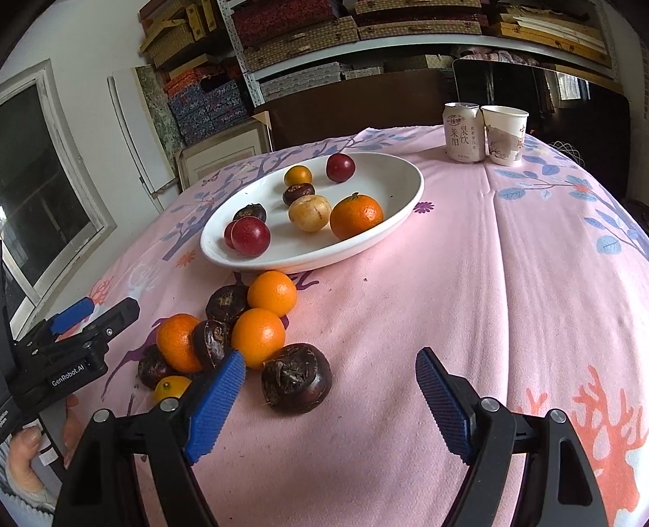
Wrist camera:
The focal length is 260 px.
Depth to pixel column 436, row 274, please. Measure in millimetres. A rough figure will do.
Answer:
Roughly 190 mm from the viewpoint.
Find the depth of pixel column 244, row 120. Measure in millimetres. A rough figure will do.
Answer:
The camera is 1239 mm from pixel column 244, row 120.
Depth of pixel column 428, row 239 from the viewer, in millimetres? A rough figure will do.
Answer:
Roughly 224 mm from the viewpoint.
Say how far pixel column 244, row 120 is from pixel column 403, row 125. Measure in millimetres. A rough figure will do.
Answer:
roughly 828 mm
If I drew a straight line from pixel column 451, row 213 to pixel column 436, row 274, how long would it be, in millimetres? A rough figure will do.
Answer:
Looks like 92 mm.
how far away is pixel column 408, row 154 from the camera in this shot
Measure in millimetres. A rough figure will do.
Answer:
Around 402 mm.
Which has more distance from the camera: pixel column 165, row 251 or pixel column 451, row 213?
Answer:
Pixel column 165, row 251 is further away.
